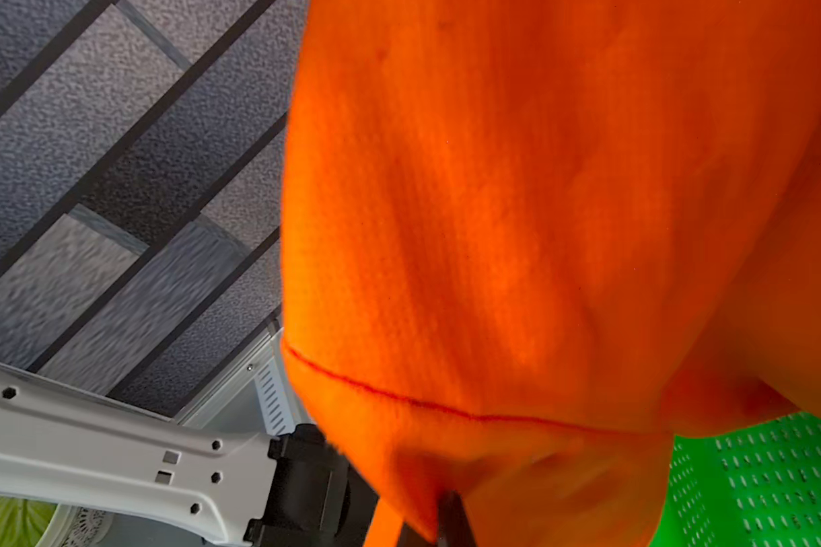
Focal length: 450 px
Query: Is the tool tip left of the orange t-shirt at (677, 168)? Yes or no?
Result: Yes.
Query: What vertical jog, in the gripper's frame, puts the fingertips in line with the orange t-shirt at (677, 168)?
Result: Up by 68 mm.
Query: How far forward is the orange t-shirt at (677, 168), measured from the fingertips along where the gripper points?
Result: About 8 mm.
